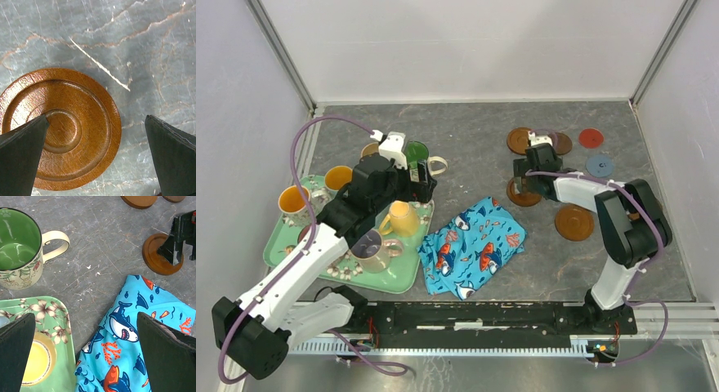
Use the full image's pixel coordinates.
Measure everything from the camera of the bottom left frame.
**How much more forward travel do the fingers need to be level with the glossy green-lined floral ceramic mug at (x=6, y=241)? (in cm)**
about 20.1 centimetres

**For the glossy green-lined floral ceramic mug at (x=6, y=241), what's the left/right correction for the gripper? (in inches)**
left by 5.7 inches

